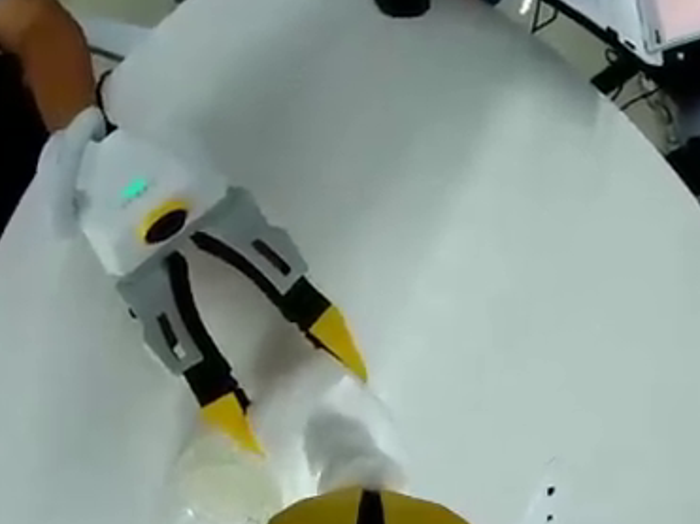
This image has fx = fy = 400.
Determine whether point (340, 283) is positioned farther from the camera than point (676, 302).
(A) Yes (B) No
B
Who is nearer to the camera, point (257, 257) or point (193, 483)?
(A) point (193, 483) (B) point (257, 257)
B
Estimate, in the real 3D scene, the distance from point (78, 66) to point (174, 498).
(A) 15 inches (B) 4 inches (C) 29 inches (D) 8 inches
A
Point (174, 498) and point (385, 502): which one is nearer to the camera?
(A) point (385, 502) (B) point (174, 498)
A
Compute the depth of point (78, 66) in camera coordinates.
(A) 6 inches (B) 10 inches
B
